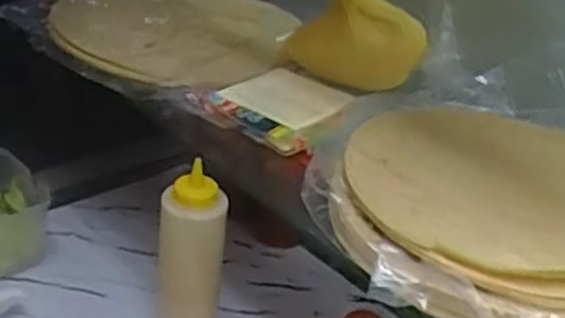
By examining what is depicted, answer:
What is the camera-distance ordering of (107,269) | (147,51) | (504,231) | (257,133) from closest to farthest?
(504,231) < (257,133) < (147,51) < (107,269)

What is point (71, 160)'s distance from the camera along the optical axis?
95.0 cm

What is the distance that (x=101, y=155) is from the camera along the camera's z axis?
0.940 m

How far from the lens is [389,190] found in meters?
0.502

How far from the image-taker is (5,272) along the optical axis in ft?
2.601

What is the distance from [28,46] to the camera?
0.738m

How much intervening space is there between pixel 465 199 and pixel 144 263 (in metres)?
0.456

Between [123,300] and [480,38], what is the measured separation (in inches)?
17.57

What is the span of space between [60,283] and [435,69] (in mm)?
450

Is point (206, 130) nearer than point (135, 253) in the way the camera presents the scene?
Yes

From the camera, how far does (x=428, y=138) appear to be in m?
0.558

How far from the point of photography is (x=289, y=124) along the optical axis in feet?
1.938

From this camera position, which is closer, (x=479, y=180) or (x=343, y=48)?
(x=479, y=180)

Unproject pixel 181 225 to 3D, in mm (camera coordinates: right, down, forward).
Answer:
(-90, 59, 673)

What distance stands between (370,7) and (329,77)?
0.077m

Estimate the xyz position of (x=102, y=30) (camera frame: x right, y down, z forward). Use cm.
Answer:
(-17.2, -12.3, 71.1)

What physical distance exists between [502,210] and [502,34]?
0.209 meters

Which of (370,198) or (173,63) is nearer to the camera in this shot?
(370,198)

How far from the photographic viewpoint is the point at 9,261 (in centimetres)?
78.6

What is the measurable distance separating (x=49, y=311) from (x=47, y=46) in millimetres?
274

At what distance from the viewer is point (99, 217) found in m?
0.926

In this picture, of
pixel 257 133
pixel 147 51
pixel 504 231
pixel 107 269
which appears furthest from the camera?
pixel 107 269

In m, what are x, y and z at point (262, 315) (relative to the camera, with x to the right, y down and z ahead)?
(-0.022, 0.169, 0.824)
